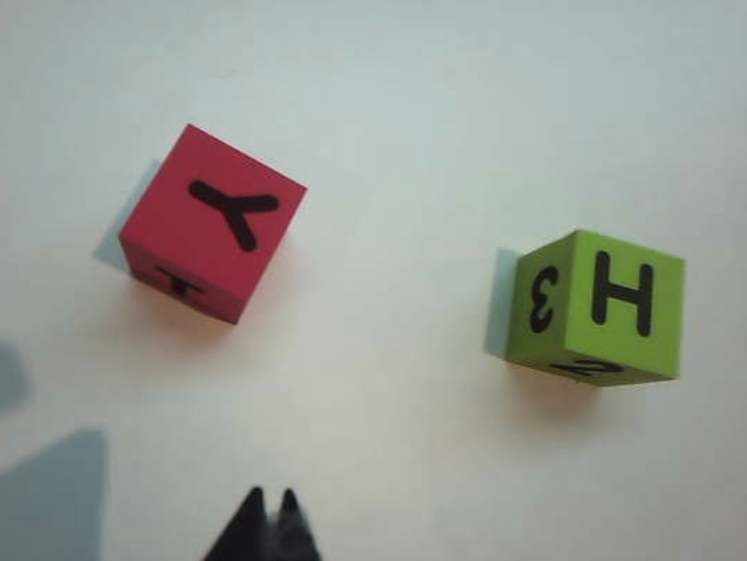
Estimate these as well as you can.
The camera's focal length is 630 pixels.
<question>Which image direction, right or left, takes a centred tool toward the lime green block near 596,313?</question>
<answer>right</answer>
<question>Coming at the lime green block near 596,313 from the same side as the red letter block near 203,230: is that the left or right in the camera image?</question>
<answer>left</answer>
